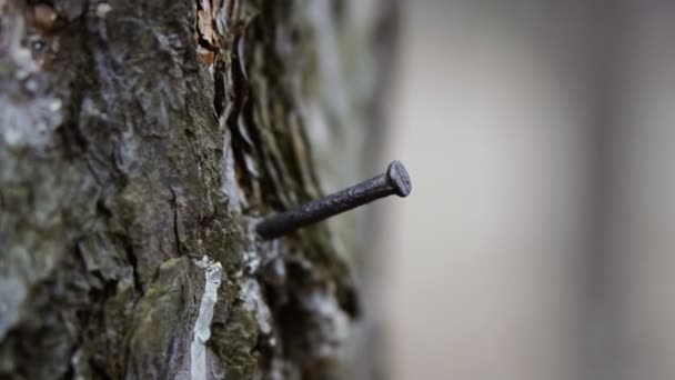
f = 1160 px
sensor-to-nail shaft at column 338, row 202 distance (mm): 303
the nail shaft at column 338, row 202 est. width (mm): 5
